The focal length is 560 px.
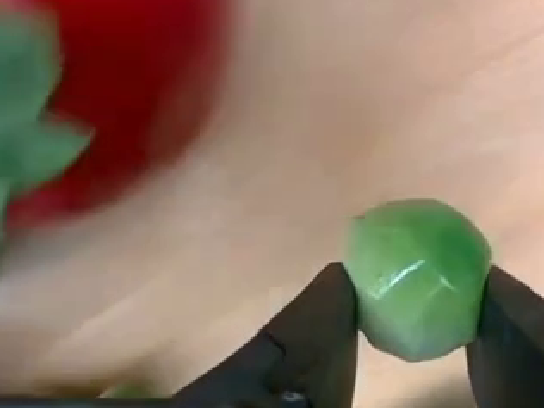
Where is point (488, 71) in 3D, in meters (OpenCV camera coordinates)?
(0.054, -0.033, 0.133)

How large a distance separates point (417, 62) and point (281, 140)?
0.039 metres

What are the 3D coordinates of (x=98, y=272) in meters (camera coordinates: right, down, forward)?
(-0.046, 0.019, 0.158)

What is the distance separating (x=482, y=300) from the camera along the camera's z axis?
8.9 cm

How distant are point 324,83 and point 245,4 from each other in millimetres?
26

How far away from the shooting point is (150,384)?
180mm

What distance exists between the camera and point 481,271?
3.65 inches

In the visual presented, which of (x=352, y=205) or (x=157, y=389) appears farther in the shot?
(x=157, y=389)

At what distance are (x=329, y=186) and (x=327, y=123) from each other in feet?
0.060

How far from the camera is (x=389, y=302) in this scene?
9.0cm

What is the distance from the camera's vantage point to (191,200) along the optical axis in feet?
0.487

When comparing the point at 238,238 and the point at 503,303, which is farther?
the point at 238,238

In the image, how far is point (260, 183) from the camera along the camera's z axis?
0.147 m

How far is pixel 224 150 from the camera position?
141 mm

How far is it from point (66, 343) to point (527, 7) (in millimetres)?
154

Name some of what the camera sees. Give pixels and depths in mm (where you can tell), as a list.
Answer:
- small green vegetable [415,276]: 90 mm
- red tomato [45,21]

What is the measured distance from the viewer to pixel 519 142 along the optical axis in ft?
0.470

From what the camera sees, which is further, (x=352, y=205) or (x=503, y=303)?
(x=352, y=205)
